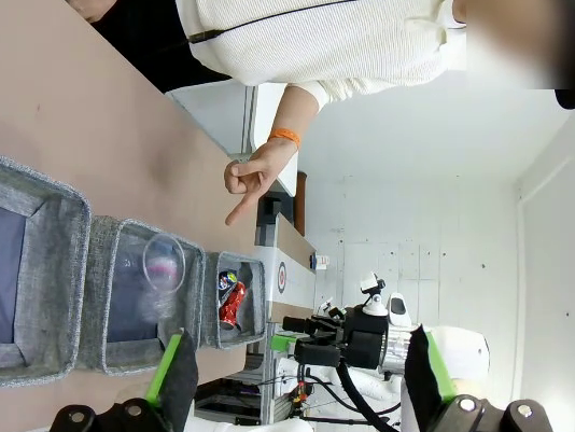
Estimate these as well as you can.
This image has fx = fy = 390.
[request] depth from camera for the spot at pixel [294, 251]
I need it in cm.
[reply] Estimated at 242 cm.
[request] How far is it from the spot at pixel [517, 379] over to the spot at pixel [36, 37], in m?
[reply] Straight line: 3.80 m.
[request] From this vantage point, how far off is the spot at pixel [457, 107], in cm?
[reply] It's about 241 cm away.
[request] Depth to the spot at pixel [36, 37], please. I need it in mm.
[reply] Approximately 410 mm.
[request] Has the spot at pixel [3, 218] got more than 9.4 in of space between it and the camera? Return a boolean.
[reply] True
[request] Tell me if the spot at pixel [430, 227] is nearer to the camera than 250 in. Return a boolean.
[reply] True
